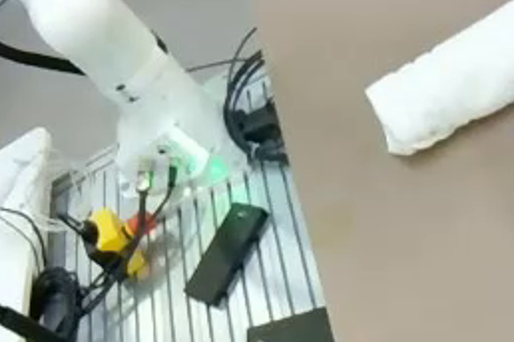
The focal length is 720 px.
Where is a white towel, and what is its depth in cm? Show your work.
Location: (483, 70)
Opposite edges: (450, 37), (494, 111)
Size in the image = √((494 − 450)² + (111 − 37)²) = 86 px
Physical size ≈ 8.5 cm
Depth = focal length × physical size / size in the image = 720 × 8.5 / 86 = 71.2 cm
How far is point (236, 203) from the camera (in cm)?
100.8
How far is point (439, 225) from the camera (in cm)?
67.8
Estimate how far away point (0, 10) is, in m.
4.090
